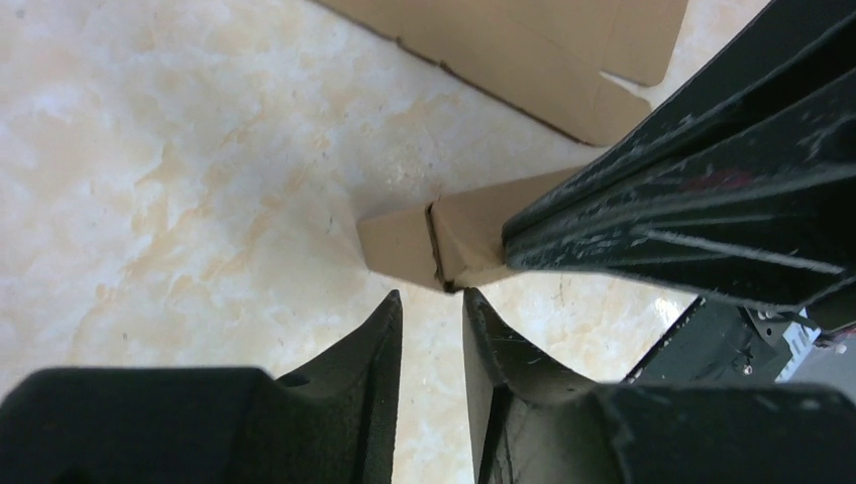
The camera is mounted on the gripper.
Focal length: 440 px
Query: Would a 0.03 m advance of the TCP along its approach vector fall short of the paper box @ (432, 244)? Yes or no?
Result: no
